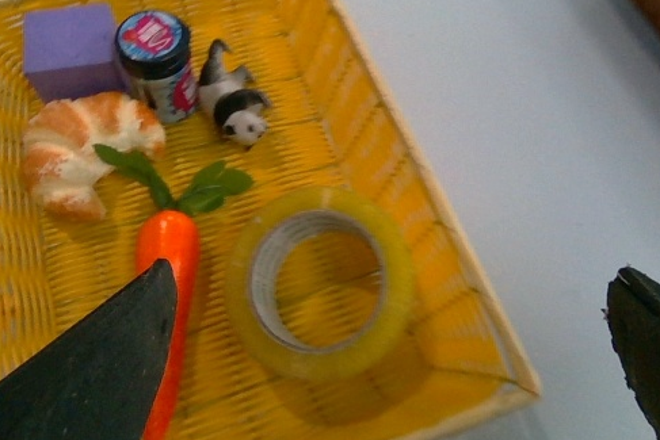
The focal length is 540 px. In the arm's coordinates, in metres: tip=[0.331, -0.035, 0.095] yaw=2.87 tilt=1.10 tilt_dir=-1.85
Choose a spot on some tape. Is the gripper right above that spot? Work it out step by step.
Tape: pixel (396, 291)
Going straight down, the gripper lands at: (333, 436)
Error right in the picture ~ 0.031 m
Error up in the picture ~ 0.067 m
Picture right, in the arm's axes = (cos(yaw), sin(yaw)) = (cos(2.87), sin(2.87)) = (-0.963, 0.268)
Picture up, in the arm's axes = (-sin(yaw), cos(yaw)) = (-0.268, -0.963)
Move = error right * picture right + error up * picture up = 0.031 * (-0.963, 0.268) + 0.067 * (-0.268, -0.963) = (-0.048, -0.056) m
New position = tip + move = (0.331, -0.035) + (-0.048, -0.056) = (0.283, -0.091) m
Distance to move = sqrt((-0.048)**2 + (-0.056)**2) = 0.074 m
Lined up (within 0.02 m)? 0.074 >= 0.02, so no
